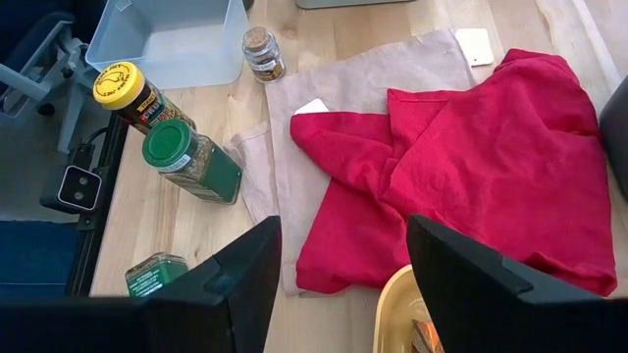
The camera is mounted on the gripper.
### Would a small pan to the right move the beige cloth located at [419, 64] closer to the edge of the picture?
no

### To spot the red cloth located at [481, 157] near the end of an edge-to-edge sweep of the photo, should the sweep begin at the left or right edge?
left

